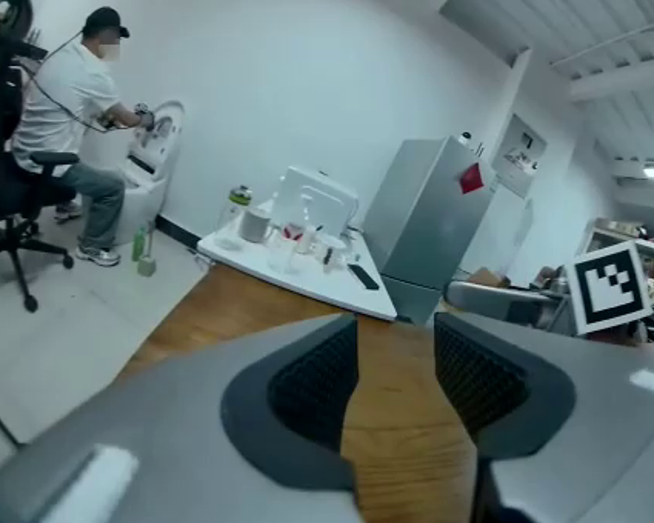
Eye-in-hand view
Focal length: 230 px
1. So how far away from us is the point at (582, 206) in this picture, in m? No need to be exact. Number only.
1.55
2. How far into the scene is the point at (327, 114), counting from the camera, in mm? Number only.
1423
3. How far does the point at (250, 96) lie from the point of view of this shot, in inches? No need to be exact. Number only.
55
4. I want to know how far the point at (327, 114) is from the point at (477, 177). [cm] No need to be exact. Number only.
110
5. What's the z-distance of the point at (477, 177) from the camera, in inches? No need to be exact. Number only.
41
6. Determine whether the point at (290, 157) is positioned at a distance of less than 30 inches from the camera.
no
